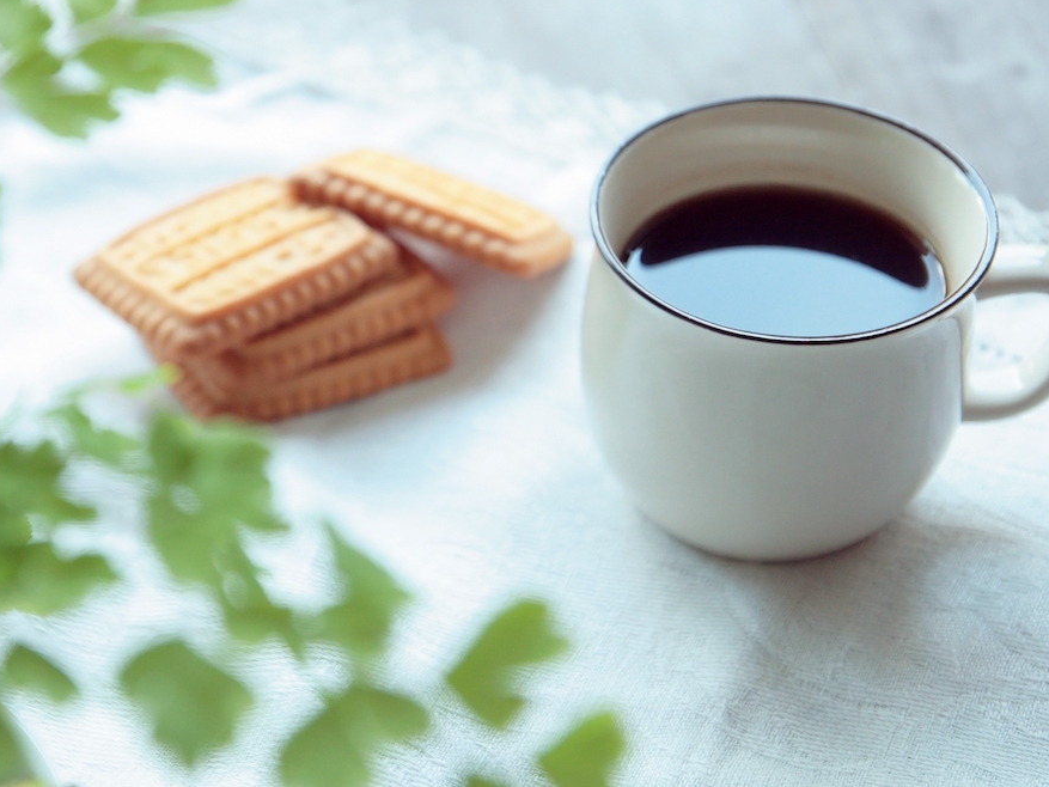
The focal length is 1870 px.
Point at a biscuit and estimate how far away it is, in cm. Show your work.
Pixel: (231, 268)
Endpoints: (91, 293), (390, 239)
Apparent size = sqrt((390 - 91)^2 + (293 - 239)^2) = 304 px
Physical size ≈ 6.9 cm
Distance from the camera = focal length * physical size / apparent size = 1870 * 6.9 / 304 = 42.4 cm
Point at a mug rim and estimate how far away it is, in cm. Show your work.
Pixel: (804, 337)
Endpoints: (590, 212), (995, 238)
Apparent size = sqrt((995 - 590)^2 + (238 - 212)^2) = 406 px
Physical size ≈ 7.6 cm
Distance from the camera = focal length * physical size / apparent size = 1870 * 7.6 / 406 = 35.0 cm
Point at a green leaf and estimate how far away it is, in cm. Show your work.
Pixel: (147, 63)
Endpoints: (77, 55), (213, 71)
Apparent size = sqrt((213 - 77)^2 + (71 - 55)^2) = 137 px
Physical size ≈ 2.2 cm
Distance from the camera = focal length * physical size / apparent size = 1870 * 2.2 / 137 = 30.0 cm
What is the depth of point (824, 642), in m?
0.369
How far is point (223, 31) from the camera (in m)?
0.526
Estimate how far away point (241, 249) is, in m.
0.428
